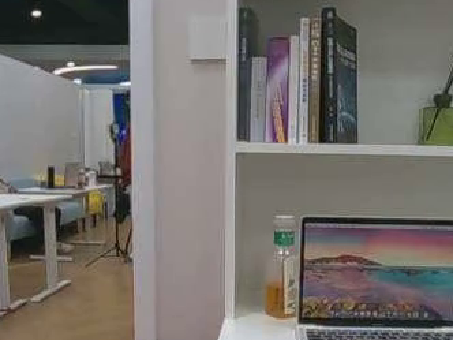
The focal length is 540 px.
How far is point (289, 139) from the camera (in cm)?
103.1
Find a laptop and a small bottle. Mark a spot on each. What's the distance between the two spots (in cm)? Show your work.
Laptop: pixel (380, 277), depth: about 94.3 cm
Small bottle: pixel (283, 283), depth: about 101.5 cm
Gap across the image: about 16.7 cm
Depth gap = 101.5 - 94.3 = 7.2 cm
Distance = sqrt(gap across the image^2 + depth gap^2) = sqrt(16.7^2 + 7.2^2) = 18.2 cm
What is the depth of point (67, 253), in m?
5.418
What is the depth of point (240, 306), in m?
1.105
